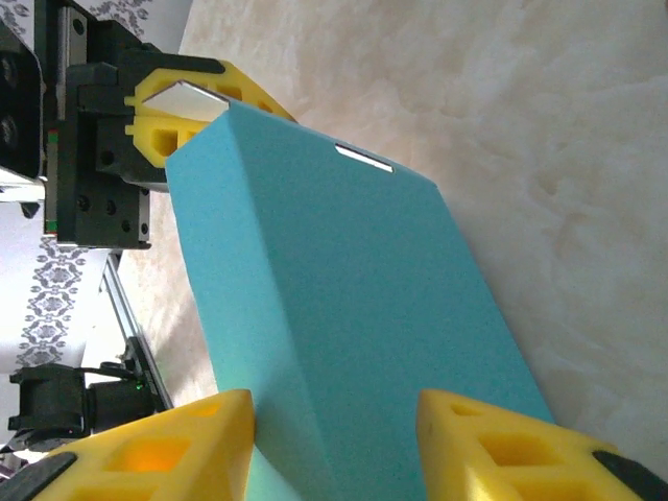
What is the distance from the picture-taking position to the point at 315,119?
0.33 m

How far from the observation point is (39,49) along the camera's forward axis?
0.16 m

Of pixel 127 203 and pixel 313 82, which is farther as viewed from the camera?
pixel 313 82

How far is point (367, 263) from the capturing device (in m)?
0.13

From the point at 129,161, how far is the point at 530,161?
182 millimetres

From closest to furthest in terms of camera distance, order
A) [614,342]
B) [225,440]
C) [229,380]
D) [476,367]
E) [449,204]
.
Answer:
[225,440] → [229,380] → [476,367] → [614,342] → [449,204]

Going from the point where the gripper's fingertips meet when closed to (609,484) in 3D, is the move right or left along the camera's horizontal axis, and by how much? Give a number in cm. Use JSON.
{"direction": "right", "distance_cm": 3.7}

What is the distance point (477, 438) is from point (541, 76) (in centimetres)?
19.6

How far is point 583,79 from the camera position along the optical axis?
0.19 meters

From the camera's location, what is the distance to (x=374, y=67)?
0.29 meters

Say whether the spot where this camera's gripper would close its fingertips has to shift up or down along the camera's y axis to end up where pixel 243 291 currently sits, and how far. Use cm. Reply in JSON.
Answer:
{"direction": "up", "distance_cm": 2.6}

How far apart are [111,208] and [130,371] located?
0.44 metres

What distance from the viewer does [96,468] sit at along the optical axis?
0.06m

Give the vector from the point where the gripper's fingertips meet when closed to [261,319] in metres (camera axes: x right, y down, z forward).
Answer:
(-0.018, -0.020, 0.003)

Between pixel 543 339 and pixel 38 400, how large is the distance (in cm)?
48.4

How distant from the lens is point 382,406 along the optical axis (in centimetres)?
10.0

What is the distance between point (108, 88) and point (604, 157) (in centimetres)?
20.8

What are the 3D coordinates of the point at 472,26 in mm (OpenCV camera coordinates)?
(79, -131, 234)

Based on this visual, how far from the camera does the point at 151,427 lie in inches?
2.83

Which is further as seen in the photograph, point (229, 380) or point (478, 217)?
point (478, 217)

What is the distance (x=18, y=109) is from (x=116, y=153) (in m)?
0.03

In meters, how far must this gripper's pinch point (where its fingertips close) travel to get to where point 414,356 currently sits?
0.04

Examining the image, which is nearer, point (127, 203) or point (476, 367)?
point (476, 367)

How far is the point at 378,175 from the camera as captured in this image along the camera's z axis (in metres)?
0.16

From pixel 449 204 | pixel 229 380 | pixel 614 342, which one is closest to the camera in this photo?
pixel 229 380

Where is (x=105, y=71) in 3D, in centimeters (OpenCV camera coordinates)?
(-8.7, -7.0, 15.6)

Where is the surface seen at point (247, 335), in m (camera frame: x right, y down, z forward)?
(-0.021, 0.019, 0.098)
